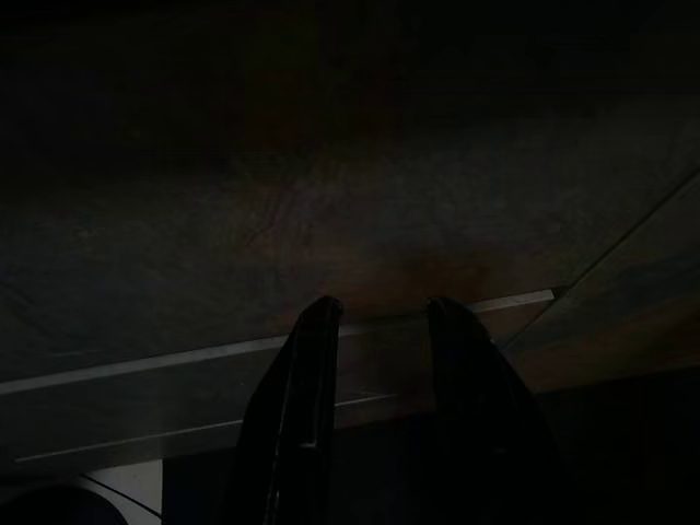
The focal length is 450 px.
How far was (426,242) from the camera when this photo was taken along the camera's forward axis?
0.16 metres

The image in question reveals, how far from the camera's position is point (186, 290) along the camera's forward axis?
0.17 meters

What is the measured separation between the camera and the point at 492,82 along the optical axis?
0.10 m

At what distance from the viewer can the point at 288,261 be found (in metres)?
0.16

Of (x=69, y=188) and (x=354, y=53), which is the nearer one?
(x=354, y=53)

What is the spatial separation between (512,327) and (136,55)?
27.0 centimetres

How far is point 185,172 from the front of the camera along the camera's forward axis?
108mm

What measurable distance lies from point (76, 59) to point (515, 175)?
0.11 metres

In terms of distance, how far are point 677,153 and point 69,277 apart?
0.20 metres

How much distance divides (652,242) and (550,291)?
0.06 meters

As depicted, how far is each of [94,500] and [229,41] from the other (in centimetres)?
93.1

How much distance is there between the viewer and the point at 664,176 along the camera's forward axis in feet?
0.49

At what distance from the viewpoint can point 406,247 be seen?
16.5 centimetres

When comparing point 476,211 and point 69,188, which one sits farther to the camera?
point 476,211

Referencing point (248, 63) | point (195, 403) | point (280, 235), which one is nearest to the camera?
point (248, 63)

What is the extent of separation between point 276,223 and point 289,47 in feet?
0.22

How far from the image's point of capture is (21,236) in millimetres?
122

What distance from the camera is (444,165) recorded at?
0.405 feet

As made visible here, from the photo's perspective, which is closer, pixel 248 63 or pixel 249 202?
pixel 248 63

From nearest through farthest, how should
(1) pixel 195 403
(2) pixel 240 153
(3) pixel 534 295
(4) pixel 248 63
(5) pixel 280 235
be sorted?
1. (4) pixel 248 63
2. (2) pixel 240 153
3. (5) pixel 280 235
4. (3) pixel 534 295
5. (1) pixel 195 403

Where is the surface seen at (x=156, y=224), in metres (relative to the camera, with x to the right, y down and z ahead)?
(-0.056, -0.009, 0.127)

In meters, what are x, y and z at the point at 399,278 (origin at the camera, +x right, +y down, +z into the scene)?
(0.019, 0.009, 0.181)

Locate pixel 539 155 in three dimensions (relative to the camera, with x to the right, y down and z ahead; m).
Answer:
(0.053, -0.028, 0.126)
